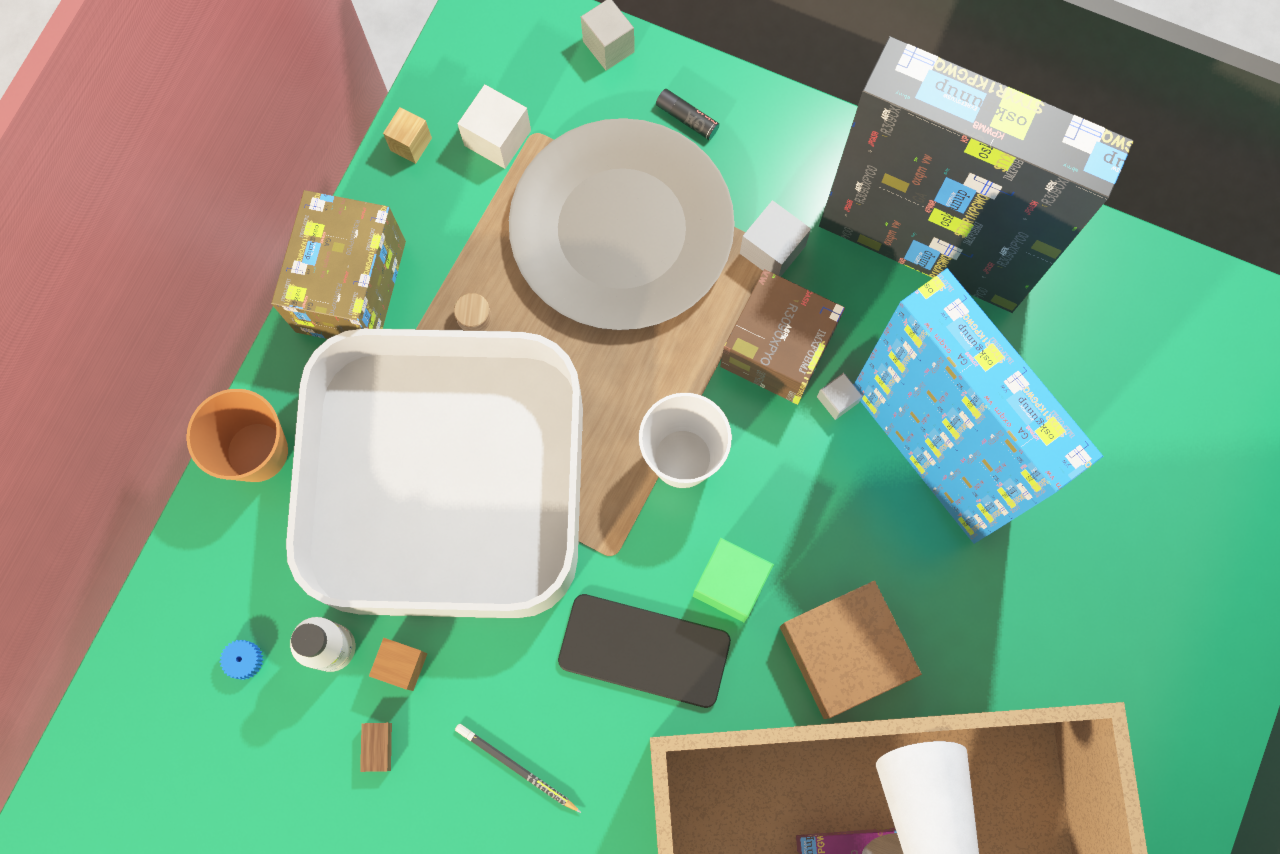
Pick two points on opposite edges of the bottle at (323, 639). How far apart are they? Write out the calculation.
Physical size ≈ 4.5 cm
Opposite edges: (314, 668), (330, 621)
Size in pixels = √((330 − 314)² + (668 − 621)²) = 50 px
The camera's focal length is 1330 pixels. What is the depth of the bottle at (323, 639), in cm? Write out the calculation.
Depth = focal length × physical size / size in pixels = 1330 × 4.5 / 50 = 119.7 cm
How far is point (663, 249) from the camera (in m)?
1.39
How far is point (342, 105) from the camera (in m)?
1.88
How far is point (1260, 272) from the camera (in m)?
1.39
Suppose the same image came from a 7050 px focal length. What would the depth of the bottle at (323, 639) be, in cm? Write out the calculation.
Depth = focal length × physical size / size in pixels = 7050 × 4.5 / 50 = 634.5 cm
